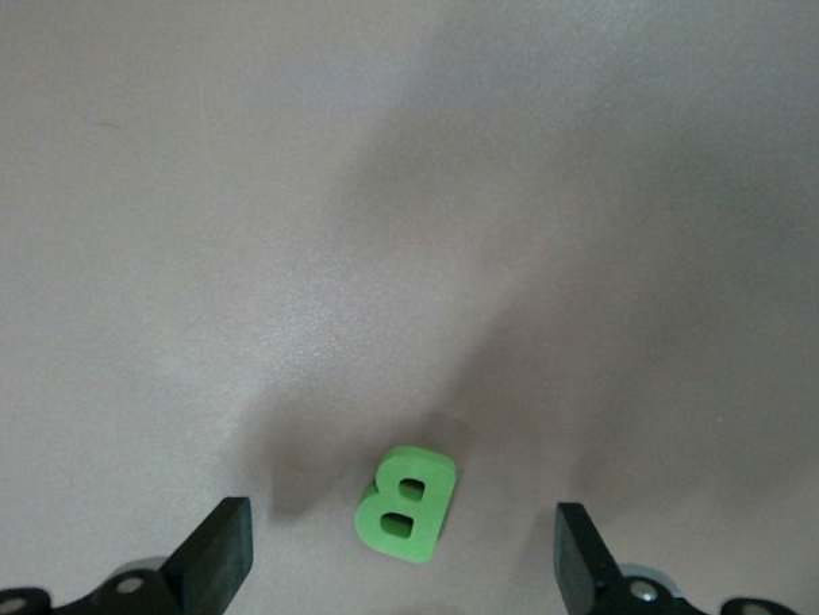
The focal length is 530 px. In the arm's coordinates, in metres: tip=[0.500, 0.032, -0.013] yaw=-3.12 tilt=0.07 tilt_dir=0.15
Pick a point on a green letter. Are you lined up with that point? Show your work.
Green letter: pixel (403, 507)
Going straight down, the gripper lands at: (403, 528)
Offset right in the picture: about 0.002 m
Offset up in the picture: about 0.013 m
Picture right, in the arm's axes = (cos(yaw), sin(yaw)) = (cos(-3.12), sin(-3.12)) = (-1.000, -0.022)
Picture up, in the arm's axes = (-sin(yaw), cos(yaw)) = (0.022, -1.000)
Move = offset right * picture right + offset up * picture up = 0.002 * (-1.000, -0.022) + 0.013 * (0.022, -1.000) = (-0.002, -0.013) m
Target = tip + move = (0.500, 0.032) + (-0.002, -0.013) = (0.498, 0.019) m
Length of the move = sqrt((-0.002)^2 + (-0.013)^2) = 0.013 m
Lined up (within 0.02 m)? 0.013 < 0.02, so yes
